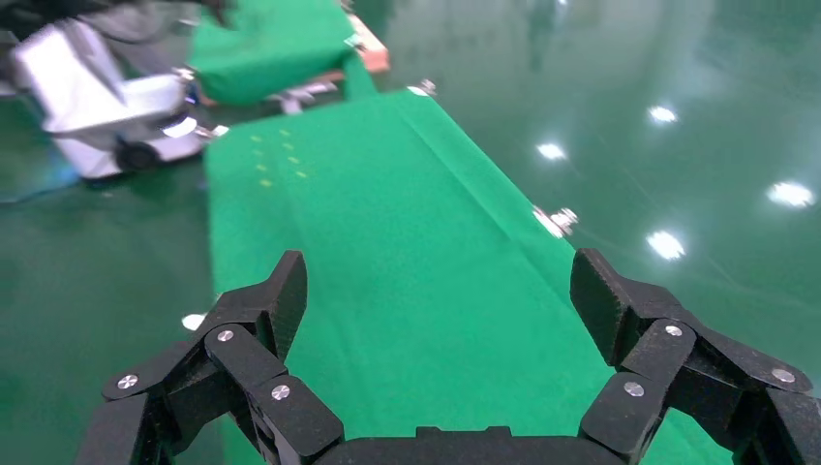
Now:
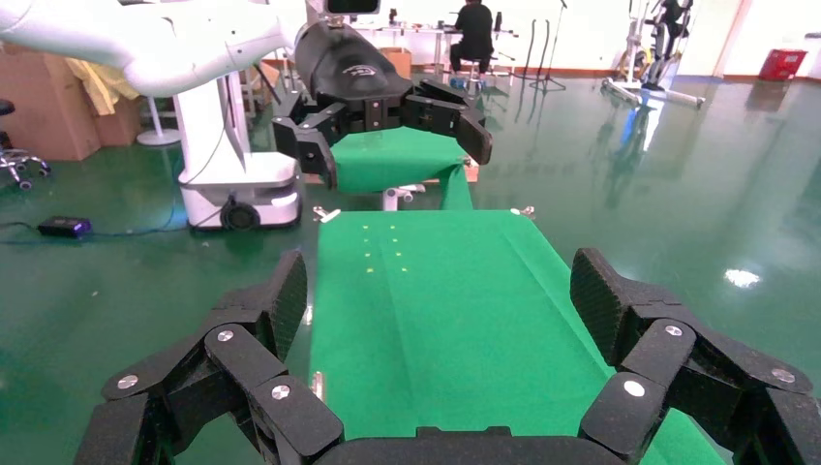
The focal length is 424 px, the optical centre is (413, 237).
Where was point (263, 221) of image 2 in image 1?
[166, 157]
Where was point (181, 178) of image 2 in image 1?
[48, 128]
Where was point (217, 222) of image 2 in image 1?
[113, 168]
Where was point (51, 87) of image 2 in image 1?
out of view
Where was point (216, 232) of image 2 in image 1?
[115, 179]
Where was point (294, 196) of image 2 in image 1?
[192, 122]
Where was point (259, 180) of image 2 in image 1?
[144, 112]
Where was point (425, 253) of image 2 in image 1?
[323, 154]
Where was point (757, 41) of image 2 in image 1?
out of view
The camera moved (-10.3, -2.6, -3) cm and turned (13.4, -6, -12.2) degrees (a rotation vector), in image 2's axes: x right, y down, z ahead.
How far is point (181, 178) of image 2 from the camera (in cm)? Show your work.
In image 1: (48, 128)
Lens distortion: small
With the camera's turn undone = (48, 128) rotated by (-13.4, 6, 12.2) degrees = (150, 172)
Disparity in x = 150 − 181 = -31 px
Pixels from centre = 150 − 413 = -263 px
Depth = (focal length × move right − pixels from centre × move ahead) ÷ disparity = (424 × (-10.3) − (-263) × (-3)) ÷ (-31) = (-4367.2 − 789) ÷ (-31) = -5156.2 ÷ (-31) = 166.3 cm
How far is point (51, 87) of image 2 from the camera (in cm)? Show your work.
In image 1: out of view, so can't triangulate
Depth by eye ≈ 223.4 cm
